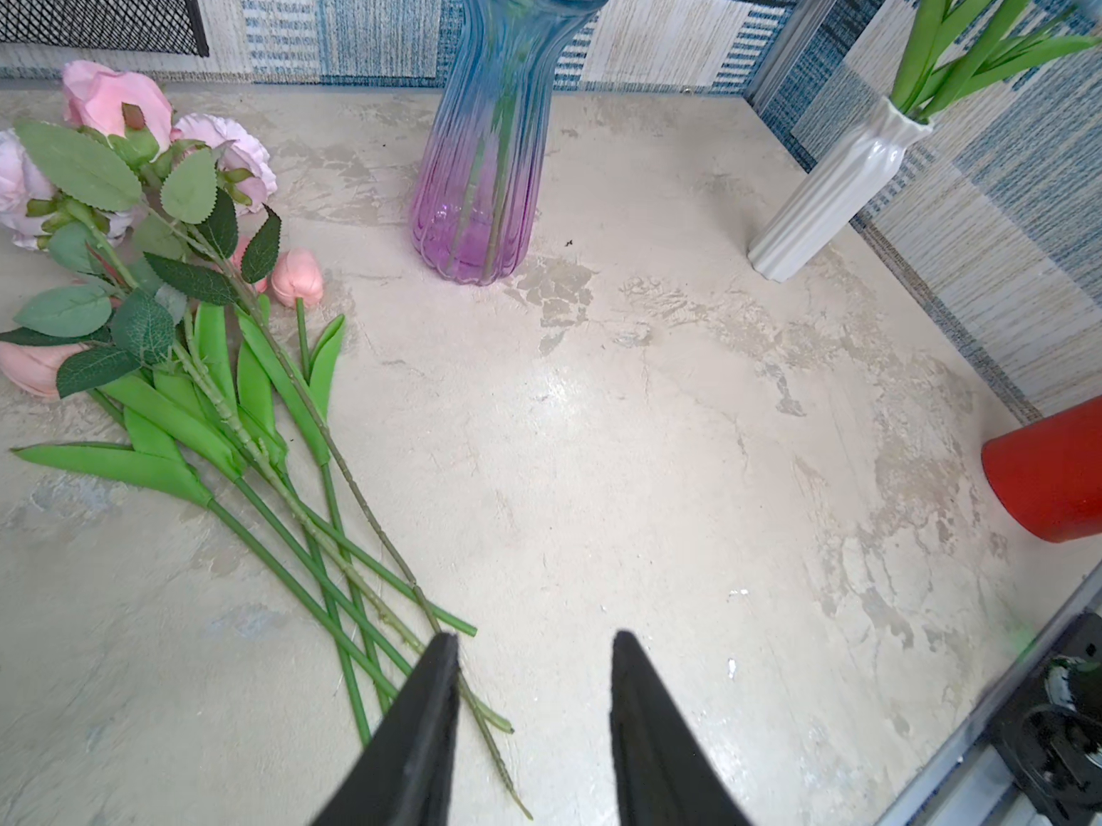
Prompt: Should someone behind the camera, looking the same way, grab the red cup with their left or right hand if they want to reach across their body?
Response: left

Prompt: Which way, right or left, is the correct direction to pan the camera to centre the pink flower at (198, 127)?
Response: left

Prompt: Held up as a printed transparency and seen from its printed side, which side of the pink flower at (198, 127) would the white vase be on, left or right?
Response: right

Prompt: Is it untrue that the red cup is not right of the white vase?
Response: yes

